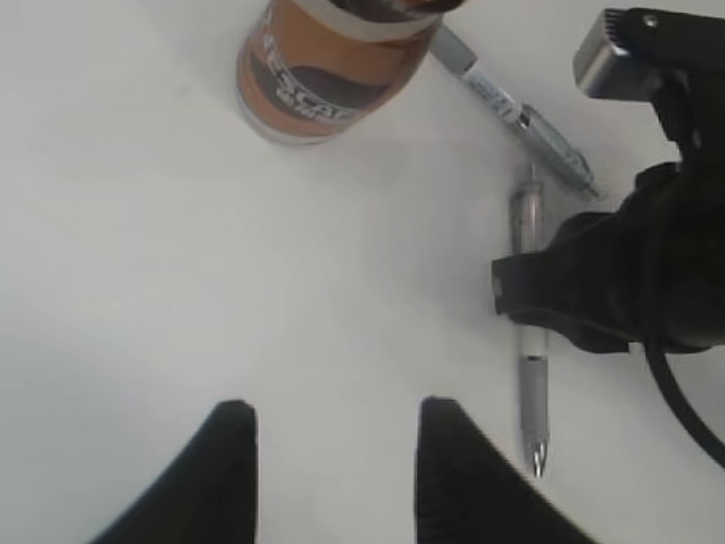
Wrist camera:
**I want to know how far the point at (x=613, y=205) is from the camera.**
0.408m

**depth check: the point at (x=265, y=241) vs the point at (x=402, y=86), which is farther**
the point at (x=265, y=241)

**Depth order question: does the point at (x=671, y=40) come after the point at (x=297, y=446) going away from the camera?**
no

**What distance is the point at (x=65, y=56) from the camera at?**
0.311m

